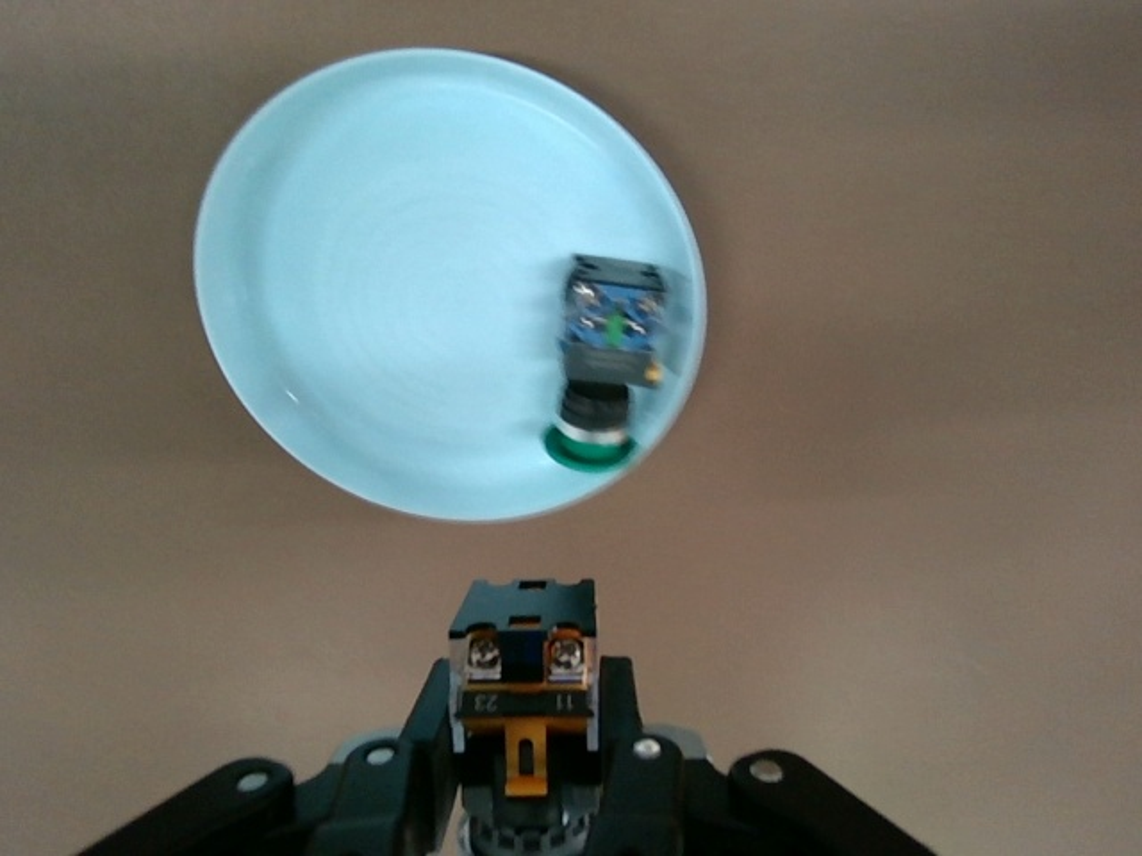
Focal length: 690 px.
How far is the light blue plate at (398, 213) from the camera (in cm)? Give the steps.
Actual size ≈ 18.4 cm
Edges: (449, 50), (449, 518)
Size in the image = 518 - 50 = 468 px
Depth = focal length × actual size / size in the image = 690 × 18.4 / 468 = 27.1 cm
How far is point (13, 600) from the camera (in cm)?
35.9
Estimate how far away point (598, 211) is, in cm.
25.1
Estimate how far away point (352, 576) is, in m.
0.35
